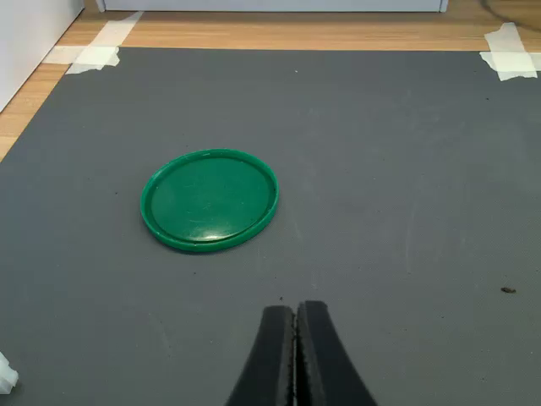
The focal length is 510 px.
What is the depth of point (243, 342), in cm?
25.9
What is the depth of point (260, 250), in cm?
30.0
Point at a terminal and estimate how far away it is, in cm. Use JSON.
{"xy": [5, 374], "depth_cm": 24.2}
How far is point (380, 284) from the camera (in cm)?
28.0
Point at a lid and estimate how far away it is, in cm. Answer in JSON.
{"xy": [210, 200], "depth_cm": 32.7}
